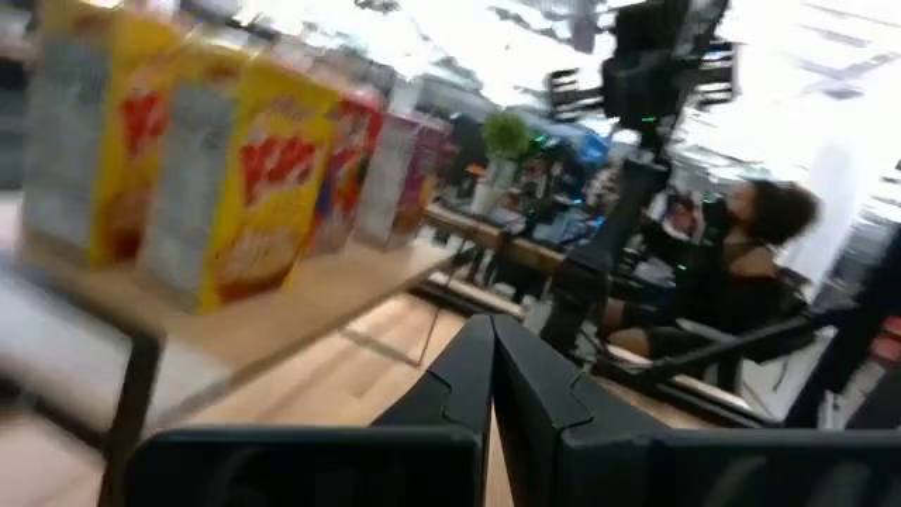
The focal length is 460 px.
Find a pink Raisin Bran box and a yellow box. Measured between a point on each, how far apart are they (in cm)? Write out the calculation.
Pink Raisin Bran box: pixel (401, 178), depth ≈ 40.9 cm
Yellow box: pixel (248, 142), depth ≈ 20.5 cm
Offset across the image ≈ 5.0 cm
Depth offset = 40.9 - 20.5 = 20.4 cm
Total distance = √(offset across the image² + depth offset²) = √(5.0² + 20.4²) = 21.0 cm
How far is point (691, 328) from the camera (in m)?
1.93
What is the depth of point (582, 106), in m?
0.50
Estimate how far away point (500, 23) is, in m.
5.00
